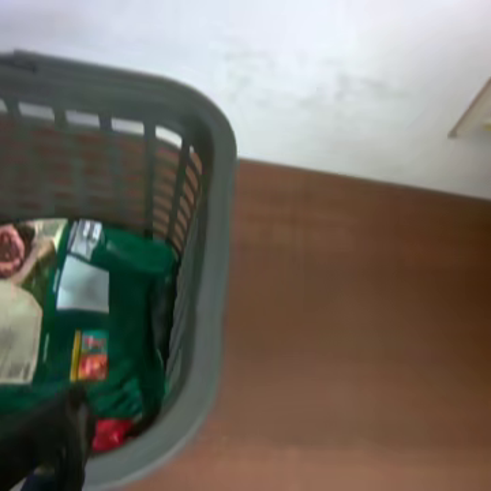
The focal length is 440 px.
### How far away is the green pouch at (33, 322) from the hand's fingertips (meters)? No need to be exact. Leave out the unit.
0.40

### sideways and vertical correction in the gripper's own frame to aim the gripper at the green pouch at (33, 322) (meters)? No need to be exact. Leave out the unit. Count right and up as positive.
(-0.26, -0.16)

